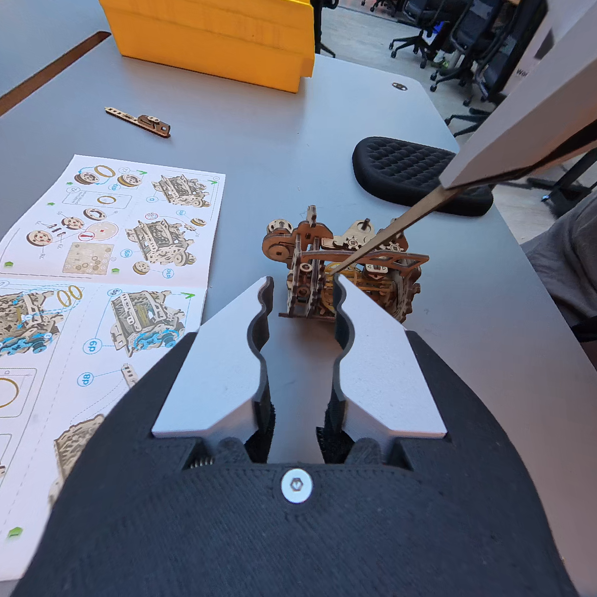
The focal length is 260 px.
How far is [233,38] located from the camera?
1.249ft

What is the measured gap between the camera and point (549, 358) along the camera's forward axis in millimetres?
226

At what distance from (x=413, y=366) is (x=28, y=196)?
1.043ft

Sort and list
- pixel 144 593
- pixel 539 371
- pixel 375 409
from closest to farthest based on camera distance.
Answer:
pixel 144 593 < pixel 375 409 < pixel 539 371

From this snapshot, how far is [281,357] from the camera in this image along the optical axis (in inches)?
7.38

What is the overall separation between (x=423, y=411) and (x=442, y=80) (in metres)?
4.023

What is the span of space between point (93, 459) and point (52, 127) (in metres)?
0.375

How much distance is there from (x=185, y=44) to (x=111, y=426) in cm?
52.1

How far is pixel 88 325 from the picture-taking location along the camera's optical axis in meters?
0.171

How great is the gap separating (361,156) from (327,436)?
0.320m

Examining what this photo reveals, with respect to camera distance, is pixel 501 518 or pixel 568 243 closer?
pixel 501 518

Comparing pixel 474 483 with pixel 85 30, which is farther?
pixel 85 30

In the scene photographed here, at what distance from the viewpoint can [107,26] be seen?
0.453 meters

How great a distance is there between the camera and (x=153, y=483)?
0.054 m

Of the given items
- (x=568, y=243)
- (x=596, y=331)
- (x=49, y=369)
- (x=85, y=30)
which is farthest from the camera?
(x=85, y=30)

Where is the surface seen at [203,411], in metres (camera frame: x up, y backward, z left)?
(-0.029, -0.068, 0.024)

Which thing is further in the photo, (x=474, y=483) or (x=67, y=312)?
(x=67, y=312)

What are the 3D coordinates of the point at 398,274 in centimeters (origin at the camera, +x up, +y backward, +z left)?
(1.5, -16.6, -6.4)

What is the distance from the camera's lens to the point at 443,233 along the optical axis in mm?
300

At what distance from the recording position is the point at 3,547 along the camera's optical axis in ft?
0.387

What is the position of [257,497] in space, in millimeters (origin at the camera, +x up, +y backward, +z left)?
(-37, -48, 7)

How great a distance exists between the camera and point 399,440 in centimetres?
6.1

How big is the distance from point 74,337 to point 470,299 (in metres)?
0.317
